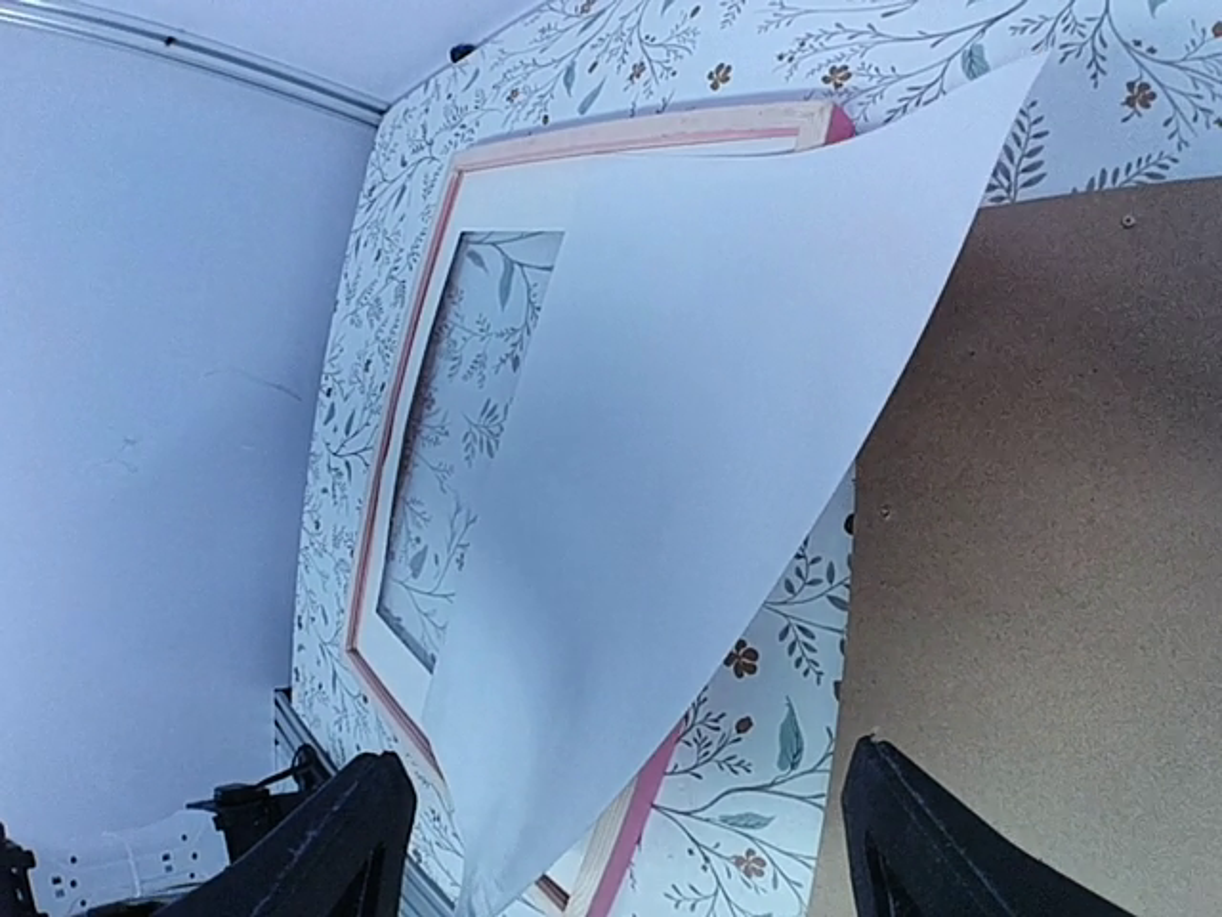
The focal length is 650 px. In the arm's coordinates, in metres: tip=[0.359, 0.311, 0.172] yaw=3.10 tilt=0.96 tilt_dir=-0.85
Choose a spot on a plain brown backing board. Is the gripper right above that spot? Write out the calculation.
Plain brown backing board: pixel (1033, 650)
Where the gripper would land: (937, 658)
Error right in the picture ≈ 0.036 m
Error up in the picture ≈ 0.001 m
Picture right, in the arm's axes = (cos(yaw), sin(yaw)) = (cos(3.10), sin(3.10)) = (-0.999, 0.042)
Picture up, in the arm's axes = (-sin(yaw), cos(yaw)) = (-0.042, -0.999)
Move = error right × picture right + error up × picture up = 0.036 × (-0.999, 0.042) + 0.001 × (-0.042, -0.999) = (-0.036, 0.001) m
Goal = tip + move = (0.359, 0.311) + (-0.036, 0.001) = (0.323, 0.312) m
Distance to move = √((-0.036)² + 0.001²) = 0.036 m
Lined up (within 0.02 m)? 0.036 ≥ 0.02, so no
